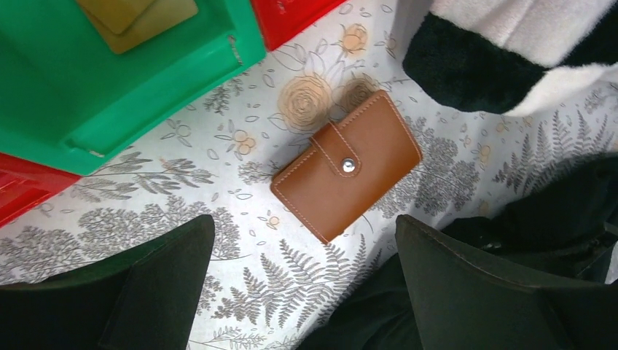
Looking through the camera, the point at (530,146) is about 30cm away.
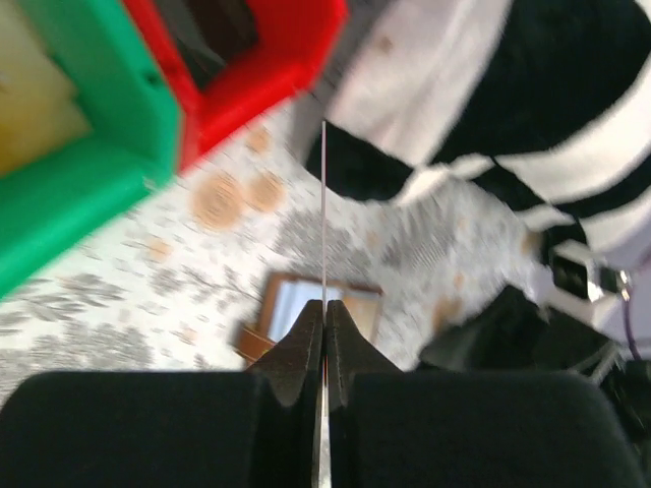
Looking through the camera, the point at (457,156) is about 33cm away.
